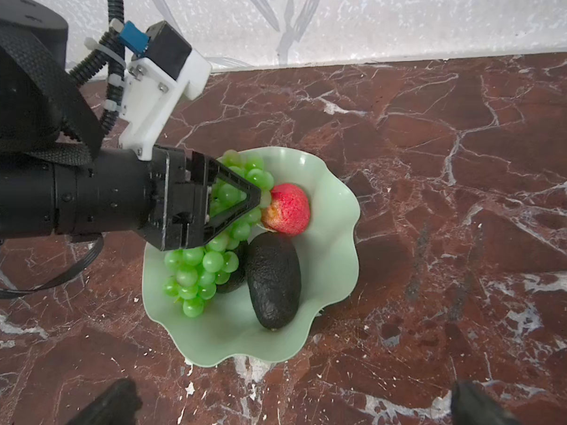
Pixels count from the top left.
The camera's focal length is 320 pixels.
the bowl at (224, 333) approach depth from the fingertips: 161 millimeters
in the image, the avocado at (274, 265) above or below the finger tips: above
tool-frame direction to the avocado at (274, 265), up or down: down
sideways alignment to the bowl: 59 millimeters left
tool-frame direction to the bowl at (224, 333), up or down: down
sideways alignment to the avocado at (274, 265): 12 millimeters left
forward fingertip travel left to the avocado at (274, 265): 190 millimeters
